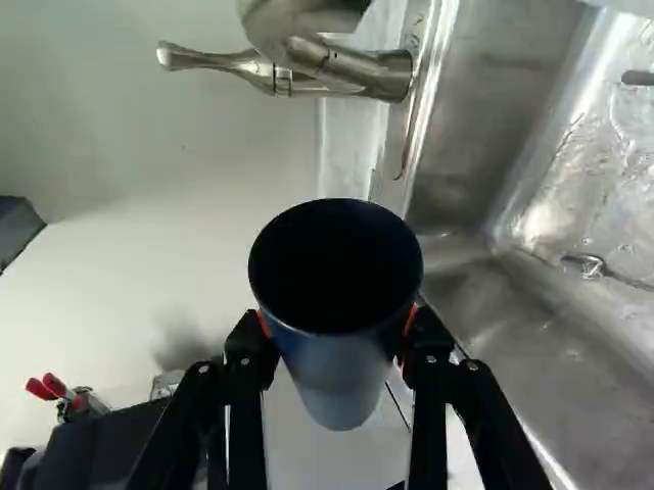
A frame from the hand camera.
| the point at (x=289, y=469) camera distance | 14.4 in |
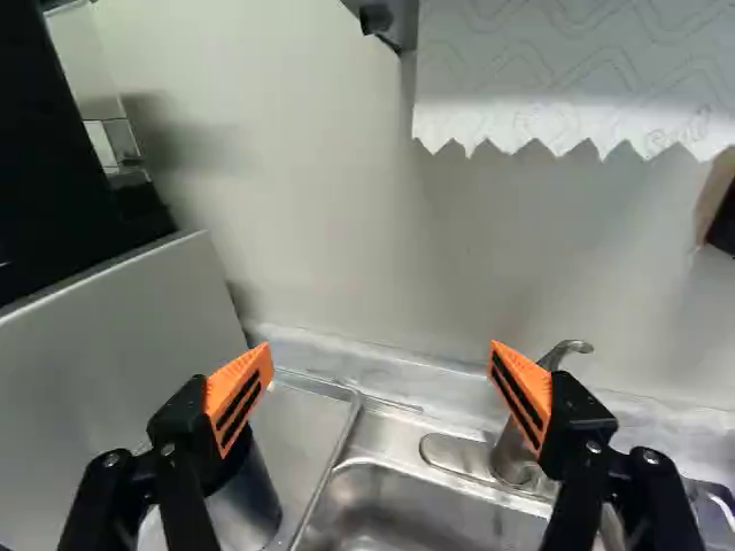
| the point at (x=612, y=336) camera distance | 14.7 in |
